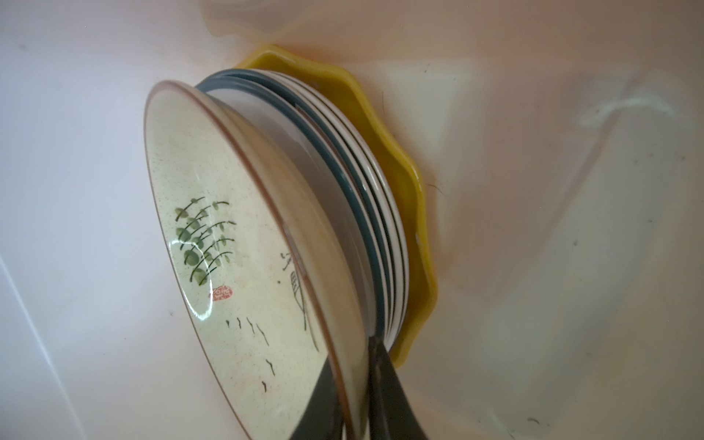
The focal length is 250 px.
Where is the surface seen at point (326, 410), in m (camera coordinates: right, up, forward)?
(-0.007, -0.046, 0.061)

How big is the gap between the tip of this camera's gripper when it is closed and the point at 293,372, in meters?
0.079

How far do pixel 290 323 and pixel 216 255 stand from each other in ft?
0.235

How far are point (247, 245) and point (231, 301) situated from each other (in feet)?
0.155

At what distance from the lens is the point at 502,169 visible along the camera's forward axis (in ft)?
0.362

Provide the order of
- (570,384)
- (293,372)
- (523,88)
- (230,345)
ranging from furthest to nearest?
(230,345), (293,372), (570,384), (523,88)

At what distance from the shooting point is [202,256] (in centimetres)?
17.5

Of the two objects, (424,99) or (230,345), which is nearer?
(424,99)

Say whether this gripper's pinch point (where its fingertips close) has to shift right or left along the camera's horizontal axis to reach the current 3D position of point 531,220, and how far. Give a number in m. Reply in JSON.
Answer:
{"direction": "right", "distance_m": 0.079}

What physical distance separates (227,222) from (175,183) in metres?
0.038

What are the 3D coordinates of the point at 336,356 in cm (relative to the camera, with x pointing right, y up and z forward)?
(-0.6, -3.8, 6.8)

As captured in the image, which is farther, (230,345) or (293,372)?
(230,345)

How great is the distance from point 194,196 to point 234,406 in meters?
0.130

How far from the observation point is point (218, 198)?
0.511ft

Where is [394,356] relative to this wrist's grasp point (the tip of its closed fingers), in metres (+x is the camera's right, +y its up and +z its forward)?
(0.026, -0.040, 0.070)

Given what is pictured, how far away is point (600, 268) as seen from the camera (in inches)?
4.00

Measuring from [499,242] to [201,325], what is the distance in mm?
200

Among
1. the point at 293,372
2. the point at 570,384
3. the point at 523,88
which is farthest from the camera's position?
the point at 293,372

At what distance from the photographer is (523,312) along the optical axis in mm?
123

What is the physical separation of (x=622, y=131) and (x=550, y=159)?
0.85 inches

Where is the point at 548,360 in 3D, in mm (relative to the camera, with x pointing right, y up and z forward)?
(96, -70, 123)

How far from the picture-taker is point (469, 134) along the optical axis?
11.3cm

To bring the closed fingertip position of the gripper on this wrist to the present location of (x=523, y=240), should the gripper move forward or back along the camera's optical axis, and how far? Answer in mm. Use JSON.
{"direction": "forward", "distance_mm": 19}

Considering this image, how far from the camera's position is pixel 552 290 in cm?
11.3

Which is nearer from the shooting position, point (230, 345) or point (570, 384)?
point (570, 384)

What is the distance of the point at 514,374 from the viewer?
0.134 metres

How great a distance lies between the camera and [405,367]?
173mm
